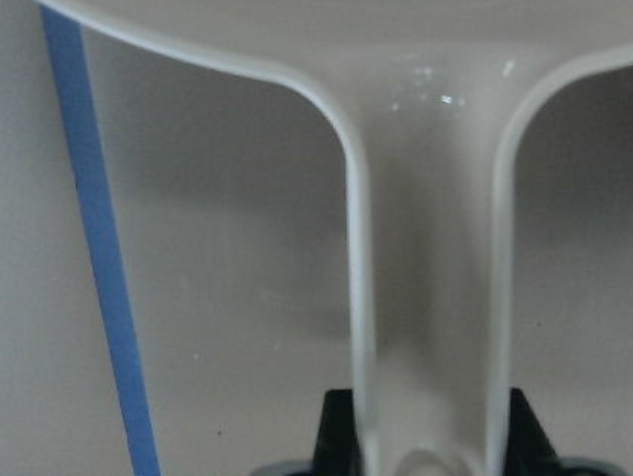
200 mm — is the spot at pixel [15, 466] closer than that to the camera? nope
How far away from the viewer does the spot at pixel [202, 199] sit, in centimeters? 21.4 cm
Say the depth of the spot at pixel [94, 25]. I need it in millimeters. 134 mm
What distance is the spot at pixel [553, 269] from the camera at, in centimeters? 21.2 cm
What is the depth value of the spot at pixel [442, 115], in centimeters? 15.2 cm
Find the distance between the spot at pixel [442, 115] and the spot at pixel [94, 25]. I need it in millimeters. 71 mm
